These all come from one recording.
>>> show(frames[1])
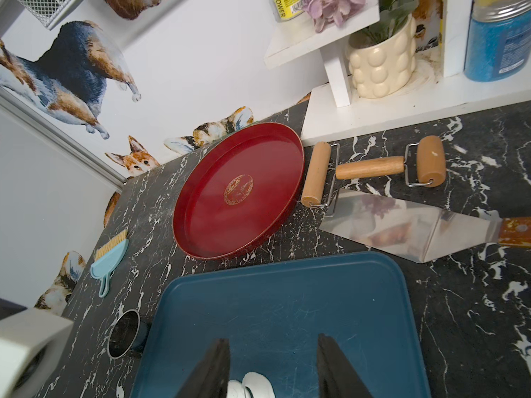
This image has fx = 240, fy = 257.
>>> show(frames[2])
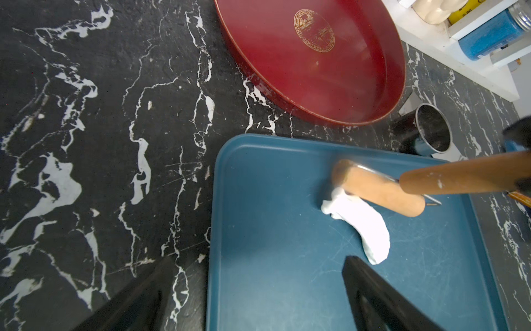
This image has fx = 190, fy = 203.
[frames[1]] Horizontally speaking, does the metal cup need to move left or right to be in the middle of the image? right
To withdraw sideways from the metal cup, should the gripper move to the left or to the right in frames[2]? left
